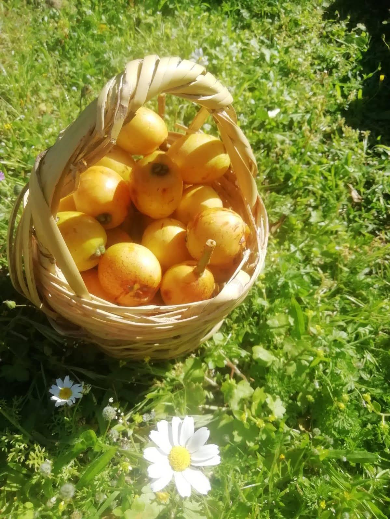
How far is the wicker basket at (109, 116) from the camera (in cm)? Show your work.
Endpoints: (149, 55), (149, 358)
True size ≈ 18.0 cm
Apparent size = 358 − 55 = 303 px
Focal length ≈ 410 px
Depth = focal length × true size / apparent size = 410 × 18.0 / 303 = 24.4 cm
